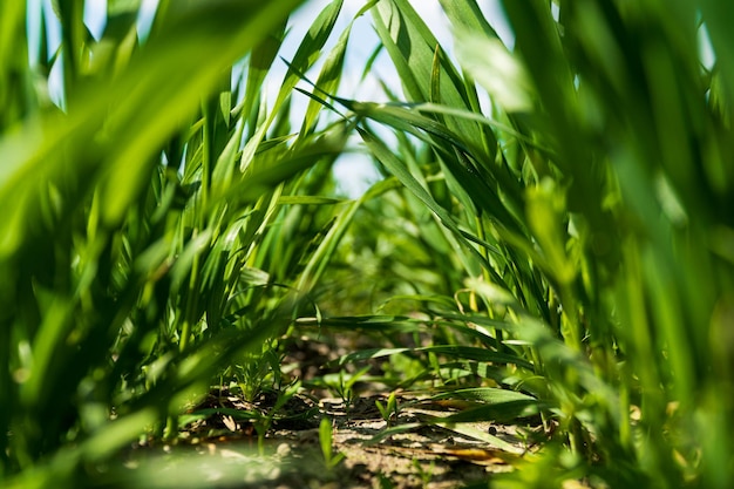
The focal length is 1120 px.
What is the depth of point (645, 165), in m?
0.35
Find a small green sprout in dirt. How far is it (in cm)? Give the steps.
Position in the image: (328, 446)
Edges: (323, 418), (333, 469)
Size in pixels = √((333 - 323)² + (469 - 418)²) = 52 px
True size ≈ 2.0 cm
Depth = focal length × true size / size in pixels = 1120 × 2.0 / 52 = 43.1 cm
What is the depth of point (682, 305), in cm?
35.7
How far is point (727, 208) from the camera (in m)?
0.36
